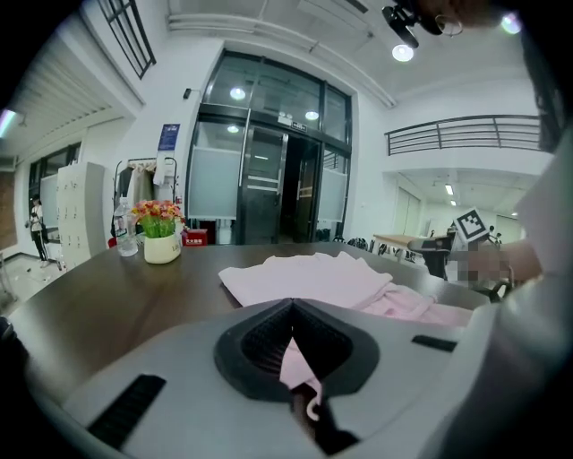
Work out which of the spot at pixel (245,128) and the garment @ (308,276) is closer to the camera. the garment @ (308,276)
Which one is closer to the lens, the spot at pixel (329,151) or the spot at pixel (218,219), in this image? the spot at pixel (218,219)
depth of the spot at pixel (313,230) 3.05 metres
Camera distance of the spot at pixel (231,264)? 0.39 metres
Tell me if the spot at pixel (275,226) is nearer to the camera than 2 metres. no
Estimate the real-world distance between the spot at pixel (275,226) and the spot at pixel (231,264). 2.35 metres
